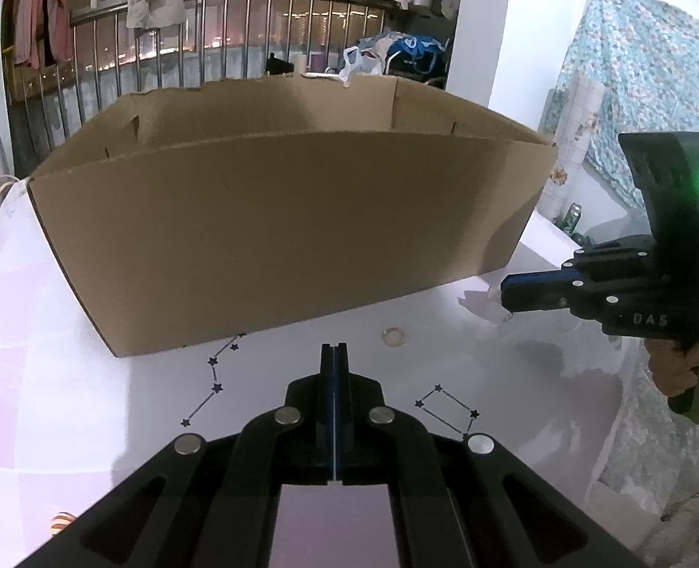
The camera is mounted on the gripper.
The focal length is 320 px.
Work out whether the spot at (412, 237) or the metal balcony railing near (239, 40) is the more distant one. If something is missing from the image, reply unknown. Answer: metal balcony railing near (239, 40)
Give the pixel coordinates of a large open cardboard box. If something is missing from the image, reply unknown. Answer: (279, 226)
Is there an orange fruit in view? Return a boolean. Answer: false
